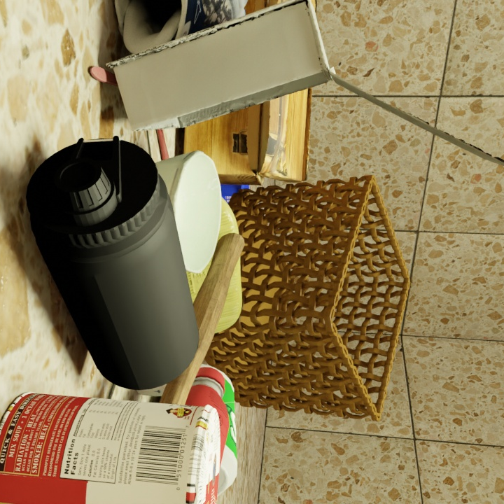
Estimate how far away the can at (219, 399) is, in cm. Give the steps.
Opposite edges: (213, 366), (219, 494)
Physical size across the view: about 14.3 cm
Size in the image = sqrt((219 - 213)^2 + (494 - 366)^2) = 128 px
Focal length: about 640 px
Depth = focal length * physical size / size in the image = 640 * 14.3 / 128 = 71.5 cm
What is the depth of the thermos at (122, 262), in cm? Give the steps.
Opposite edges: (79, 139), (161, 386)
Physical size across the view: about 17.3 cm
Size in the image = sqrt((161 - 79)^2 + (386 - 139)^2) = 260 px
Depth = focal length * physical size / size in the image = 640 * 17.3 / 260 = 42.6 cm
